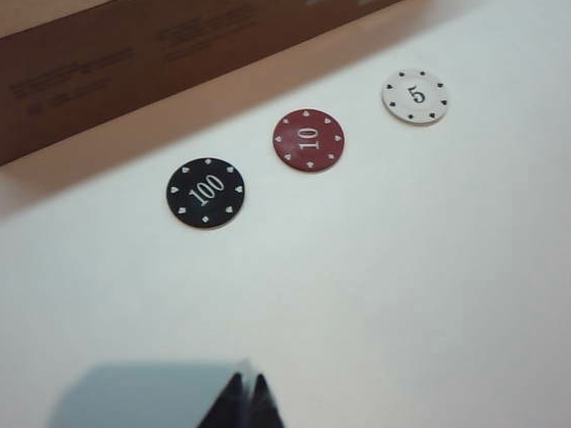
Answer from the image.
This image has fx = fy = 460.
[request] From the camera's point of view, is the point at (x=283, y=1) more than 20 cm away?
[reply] yes
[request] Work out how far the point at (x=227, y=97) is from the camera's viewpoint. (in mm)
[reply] 258 mm
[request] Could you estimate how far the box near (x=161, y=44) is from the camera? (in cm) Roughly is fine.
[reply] 22 cm
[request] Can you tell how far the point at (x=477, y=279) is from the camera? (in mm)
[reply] 221 mm
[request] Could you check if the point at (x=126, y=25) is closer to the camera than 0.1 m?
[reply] no
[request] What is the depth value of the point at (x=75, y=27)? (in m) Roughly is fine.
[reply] 0.19 m
